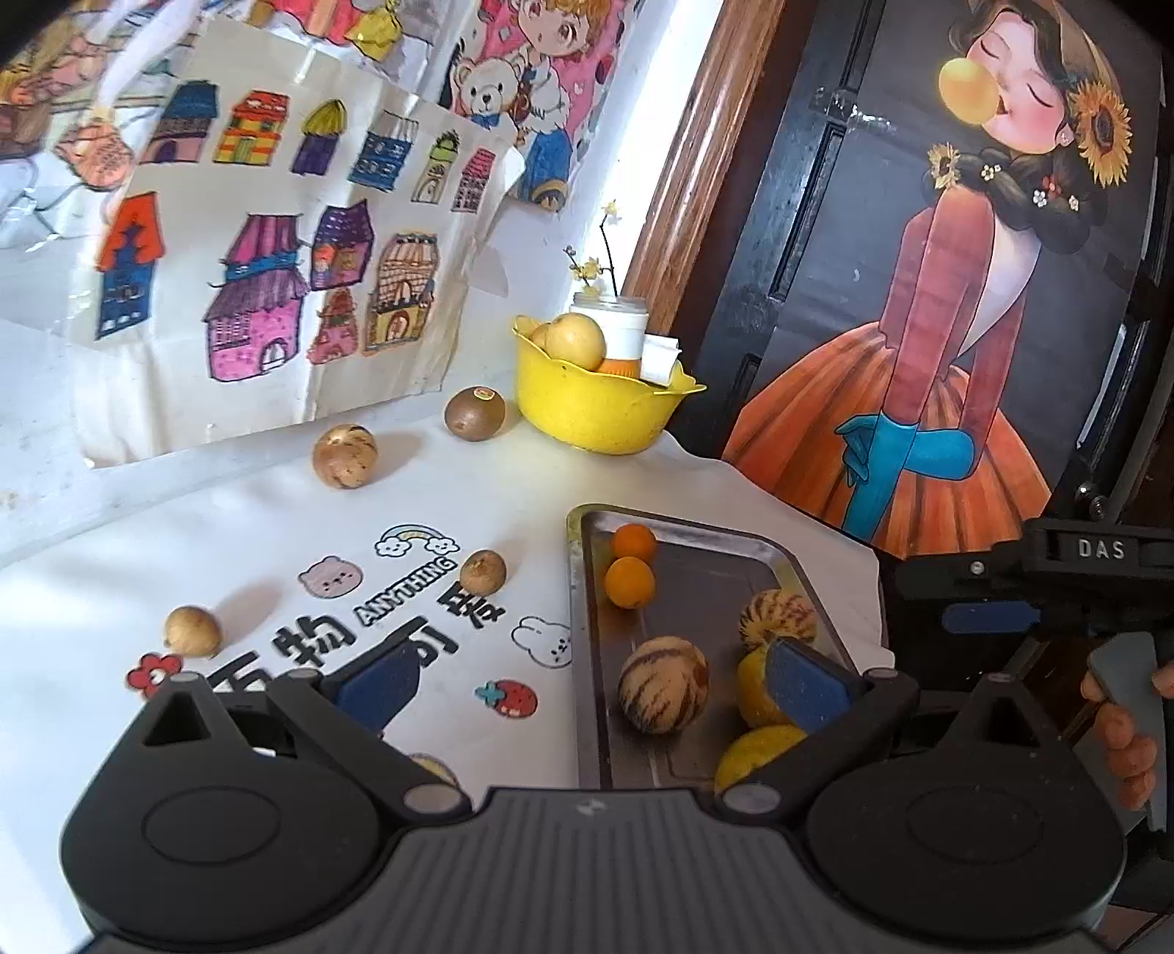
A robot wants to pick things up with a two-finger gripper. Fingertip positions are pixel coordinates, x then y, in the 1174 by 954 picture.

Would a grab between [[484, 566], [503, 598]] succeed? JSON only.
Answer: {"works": true}

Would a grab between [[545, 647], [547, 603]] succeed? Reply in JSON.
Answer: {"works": false, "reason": "misses"}

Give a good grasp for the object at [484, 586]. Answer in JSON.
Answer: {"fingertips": [[441, 574], [520, 591]]}

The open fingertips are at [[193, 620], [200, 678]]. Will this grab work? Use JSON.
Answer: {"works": true}

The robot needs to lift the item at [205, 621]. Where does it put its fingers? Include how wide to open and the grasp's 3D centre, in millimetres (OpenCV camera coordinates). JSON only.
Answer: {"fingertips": [[147, 649], [245, 641]], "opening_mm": 53, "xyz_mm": [-189, 64, 204]}

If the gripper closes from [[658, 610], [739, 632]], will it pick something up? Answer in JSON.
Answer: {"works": false, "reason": "misses"}

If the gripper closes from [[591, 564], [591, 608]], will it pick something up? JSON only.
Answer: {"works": false, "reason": "slips"}

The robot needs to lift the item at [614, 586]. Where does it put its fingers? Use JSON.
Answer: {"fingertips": [[601, 569], [652, 621]]}

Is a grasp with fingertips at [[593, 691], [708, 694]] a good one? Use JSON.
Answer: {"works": true}

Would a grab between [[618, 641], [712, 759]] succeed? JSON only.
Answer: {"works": true}

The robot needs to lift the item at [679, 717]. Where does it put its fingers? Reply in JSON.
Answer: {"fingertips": [[601, 666], [712, 730]]}

